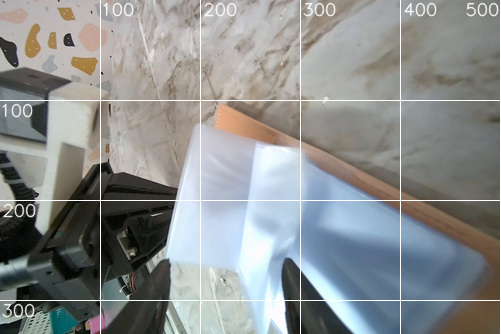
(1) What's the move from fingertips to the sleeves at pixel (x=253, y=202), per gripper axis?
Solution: Right by 1.3 cm, up by 2.4 cm, forward by 1.9 cm
